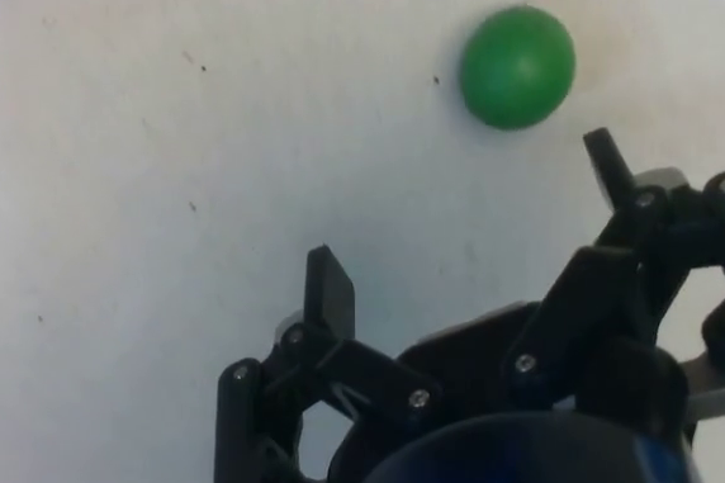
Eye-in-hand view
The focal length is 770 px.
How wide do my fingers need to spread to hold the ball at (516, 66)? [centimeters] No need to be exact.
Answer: 4 cm
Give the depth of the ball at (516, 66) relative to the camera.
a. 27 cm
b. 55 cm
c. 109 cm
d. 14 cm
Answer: a. 27 cm
